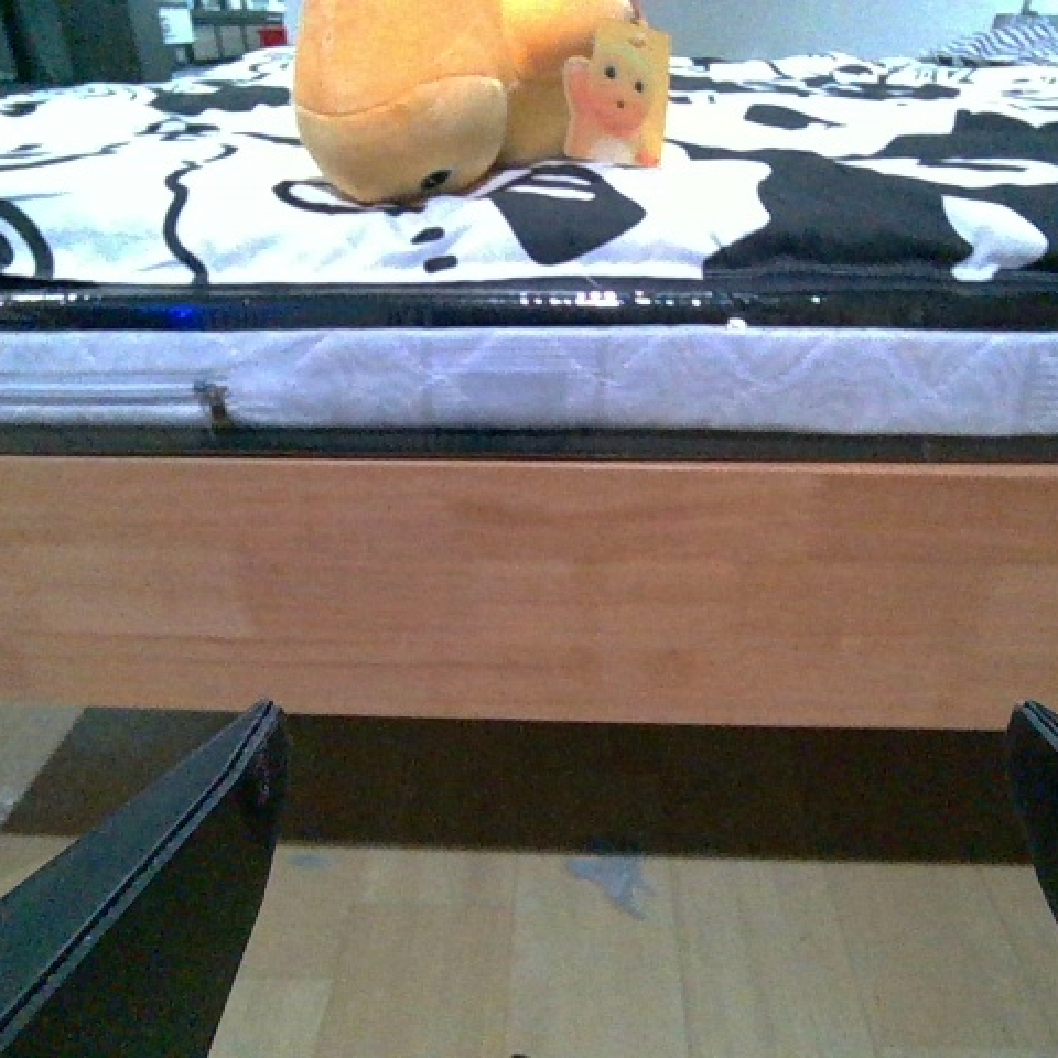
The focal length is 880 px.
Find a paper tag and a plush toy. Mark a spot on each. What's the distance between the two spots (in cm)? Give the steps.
Paper tag: pixel (620, 87), depth ~ 44.2 cm
Plush toy: pixel (419, 98), depth ~ 40.0 cm
Offset across the image ~ 9.8 cm
Depth offset = 44.2 - 40.0 = 4.2 cm
Total distance = sqrt(offset across the image**2 + depth offset**2) = sqrt(9.8**2 + 4.2**2) = 10.7 cm
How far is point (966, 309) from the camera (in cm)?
38.7
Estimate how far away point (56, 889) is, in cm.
6.9
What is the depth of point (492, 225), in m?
0.410
